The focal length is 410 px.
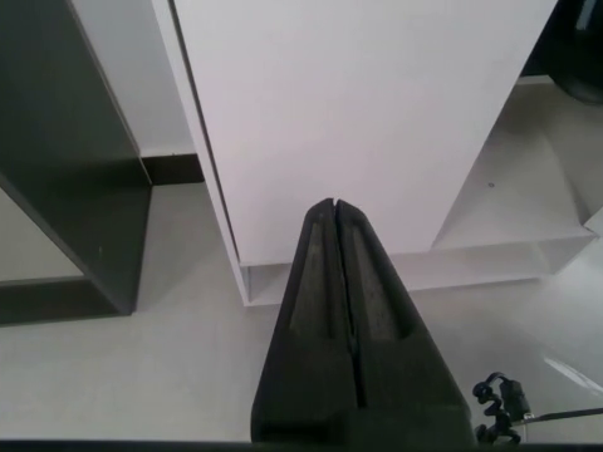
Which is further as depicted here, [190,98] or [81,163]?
[81,163]

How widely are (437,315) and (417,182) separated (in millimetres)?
286

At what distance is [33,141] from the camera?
407 millimetres

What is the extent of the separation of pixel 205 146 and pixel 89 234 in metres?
0.25

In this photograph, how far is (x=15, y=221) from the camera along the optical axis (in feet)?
1.35

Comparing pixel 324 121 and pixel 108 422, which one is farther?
pixel 108 422

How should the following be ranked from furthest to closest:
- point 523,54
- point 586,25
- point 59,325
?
point 59,325, point 586,25, point 523,54

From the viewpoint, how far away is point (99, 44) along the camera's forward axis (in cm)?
55.0

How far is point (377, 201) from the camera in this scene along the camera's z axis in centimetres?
43.8

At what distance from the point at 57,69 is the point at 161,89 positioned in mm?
166

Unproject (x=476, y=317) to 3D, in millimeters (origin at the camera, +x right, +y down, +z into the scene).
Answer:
(267, 139, 619)

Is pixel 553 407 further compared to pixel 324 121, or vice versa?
pixel 553 407

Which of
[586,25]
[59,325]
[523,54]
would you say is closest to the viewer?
[523,54]

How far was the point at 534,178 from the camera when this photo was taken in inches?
22.81

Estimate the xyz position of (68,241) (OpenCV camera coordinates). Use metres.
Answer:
(-0.260, 0.018, 0.456)

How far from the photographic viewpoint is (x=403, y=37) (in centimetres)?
28.7

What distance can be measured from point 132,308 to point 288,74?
460 millimetres

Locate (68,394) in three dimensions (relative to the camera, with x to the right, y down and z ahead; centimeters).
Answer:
(-31.9, 23.2, 55.6)

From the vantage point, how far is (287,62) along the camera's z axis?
29.5 cm

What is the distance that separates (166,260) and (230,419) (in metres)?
0.27

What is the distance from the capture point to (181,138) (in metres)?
0.69

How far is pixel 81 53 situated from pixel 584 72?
57.3 cm

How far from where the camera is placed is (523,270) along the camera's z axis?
0.63 meters
